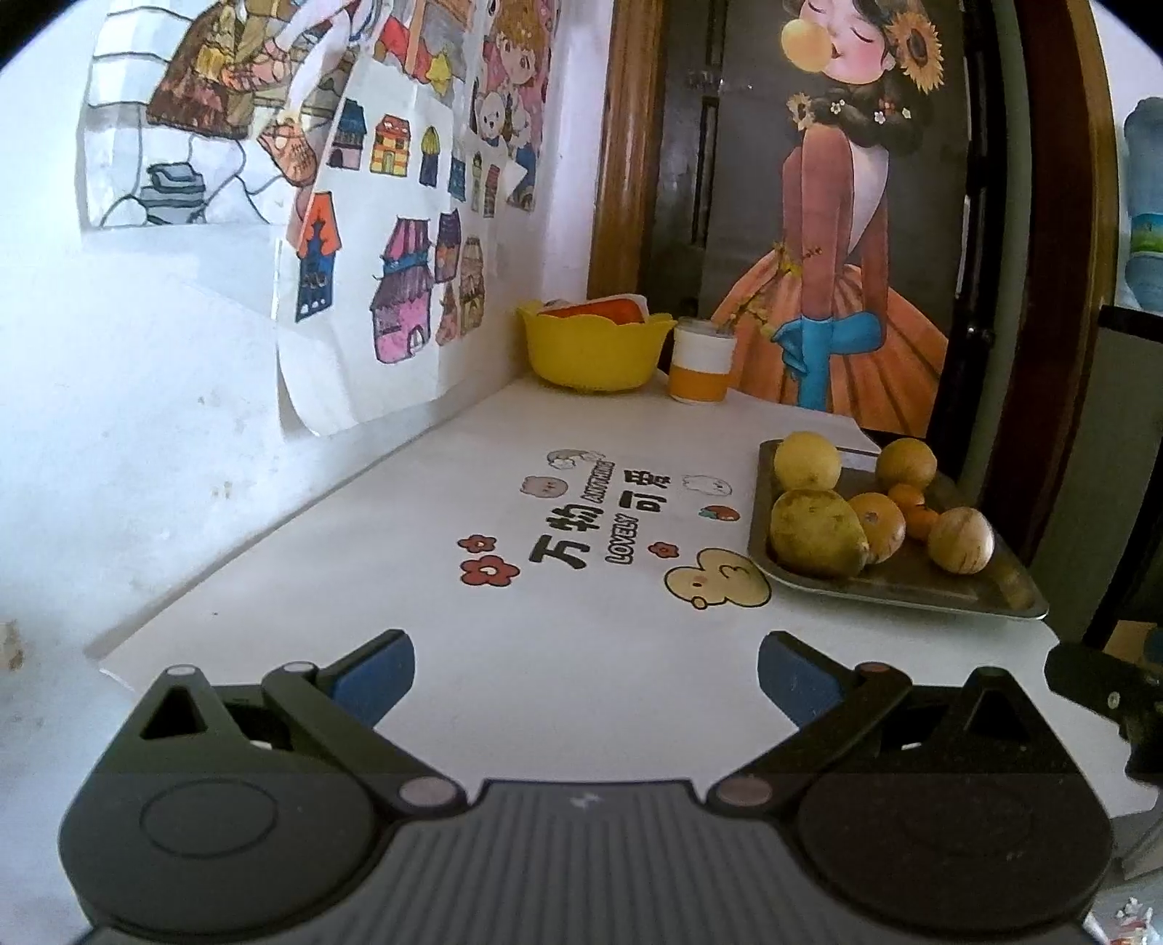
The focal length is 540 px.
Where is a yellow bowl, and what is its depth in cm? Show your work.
Pixel: (583, 352)
Edges: (527, 344), (658, 356)
Size in pixels = sqrt((658 - 527)^2 + (356 - 344)^2) = 132 px
Actual size ≈ 16.5 cm
Distance from the camera = focal length * actual size / size in pixels = 540 * 16.5 / 132 = 67.5 cm
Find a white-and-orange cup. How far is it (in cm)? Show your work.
Pixel: (704, 349)
Edges: (672, 358), (730, 365)
Size in pixels = sqrt((730 - 672)^2 + (365 - 358)^2) = 58 px
Actual size ≈ 7.6 cm
Distance from the camera = focal length * actual size / size in pixels = 540 * 7.6 / 58 = 70.8 cm
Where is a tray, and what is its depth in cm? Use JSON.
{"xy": [906, 578], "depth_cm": 30.3}
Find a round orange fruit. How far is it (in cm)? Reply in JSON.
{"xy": [882, 523], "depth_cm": 30.3}
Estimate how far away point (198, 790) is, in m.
0.046
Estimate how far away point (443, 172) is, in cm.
37.0
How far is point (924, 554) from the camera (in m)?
0.335
